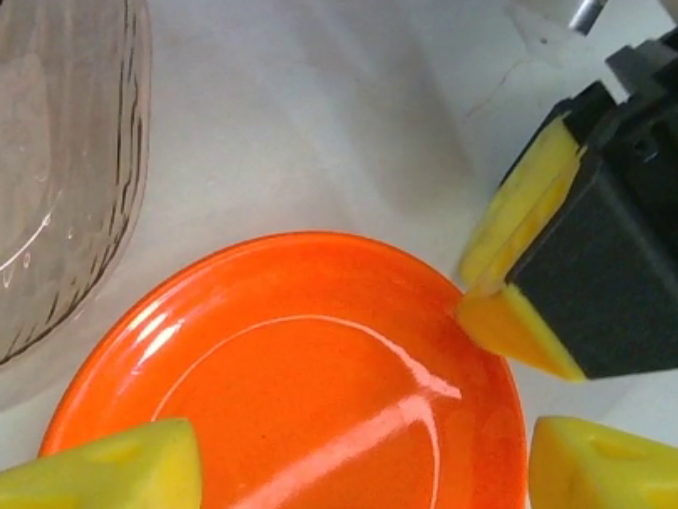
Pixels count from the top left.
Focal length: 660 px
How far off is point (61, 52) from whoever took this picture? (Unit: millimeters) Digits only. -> 180
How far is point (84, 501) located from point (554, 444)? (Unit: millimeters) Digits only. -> 55
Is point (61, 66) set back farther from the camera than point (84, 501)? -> Yep
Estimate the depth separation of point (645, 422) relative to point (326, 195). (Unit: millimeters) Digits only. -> 59
